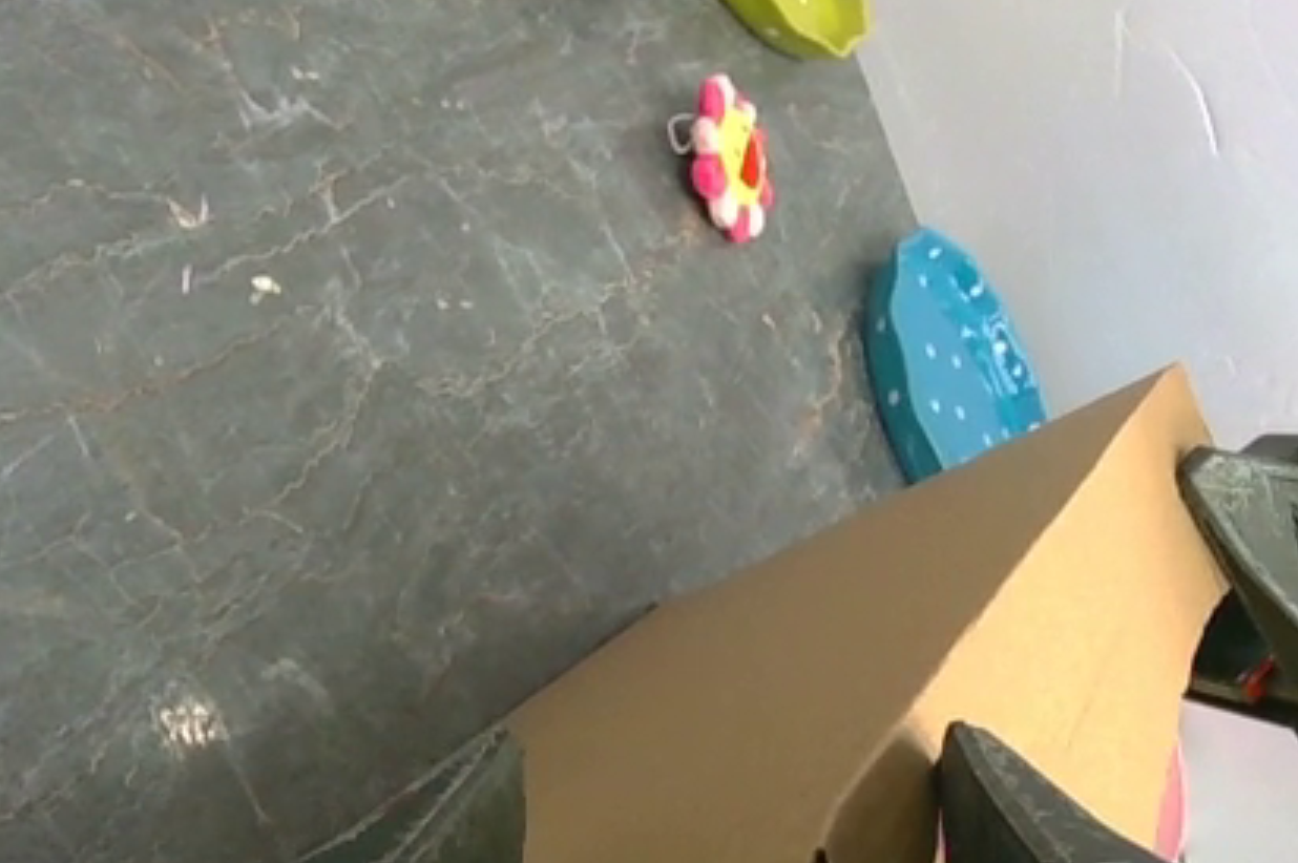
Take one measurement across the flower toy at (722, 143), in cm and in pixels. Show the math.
True size ~ 6.3 cm
Endpoints: (700, 95), (762, 230)
Size in pixels = sqrt((762 - 700)**2 + (230 - 95)**2) = 149 px
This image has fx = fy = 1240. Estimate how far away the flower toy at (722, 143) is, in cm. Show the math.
Depth = focal length * true size / size in pixels = 1240 * 6.3 / 149 = 52.4 cm
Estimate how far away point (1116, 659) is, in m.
0.224
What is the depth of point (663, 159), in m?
0.509
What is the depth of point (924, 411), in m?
0.631
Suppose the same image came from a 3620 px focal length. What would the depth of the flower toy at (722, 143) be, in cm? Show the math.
Depth = focal length * true size / size in pixels = 3620 * 6.3 / 149 = 153.1 cm
